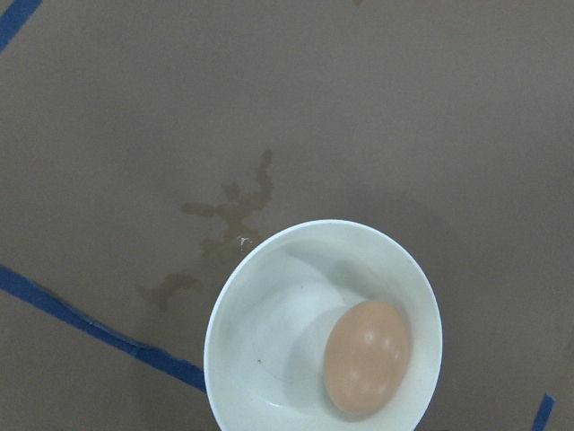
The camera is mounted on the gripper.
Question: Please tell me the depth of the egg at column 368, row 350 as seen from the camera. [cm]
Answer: 21.4

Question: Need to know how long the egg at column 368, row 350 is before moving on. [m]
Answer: 0.060

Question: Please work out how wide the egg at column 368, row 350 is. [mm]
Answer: 42

